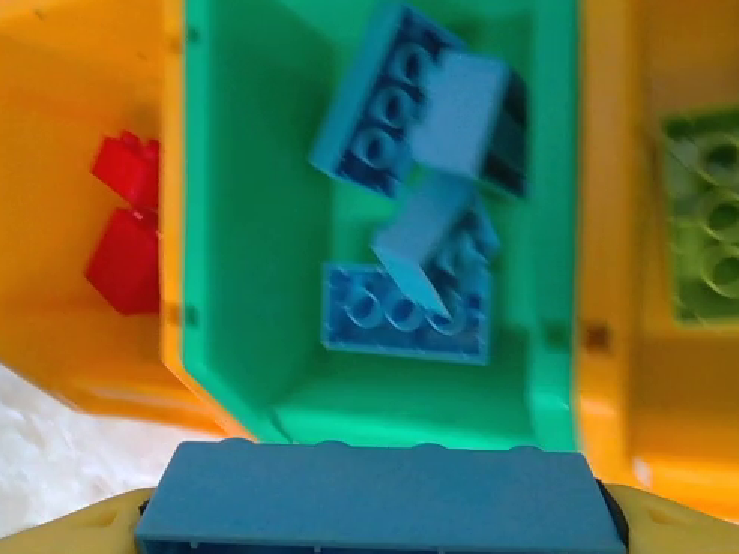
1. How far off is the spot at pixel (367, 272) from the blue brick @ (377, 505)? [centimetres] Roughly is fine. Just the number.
15
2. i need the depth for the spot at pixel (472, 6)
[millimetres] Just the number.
216
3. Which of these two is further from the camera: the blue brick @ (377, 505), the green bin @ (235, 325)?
green bin
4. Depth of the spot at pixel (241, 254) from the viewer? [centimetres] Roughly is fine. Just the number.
20
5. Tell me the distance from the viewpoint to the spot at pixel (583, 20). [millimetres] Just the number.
135
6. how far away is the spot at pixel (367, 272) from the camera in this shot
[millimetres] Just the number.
222
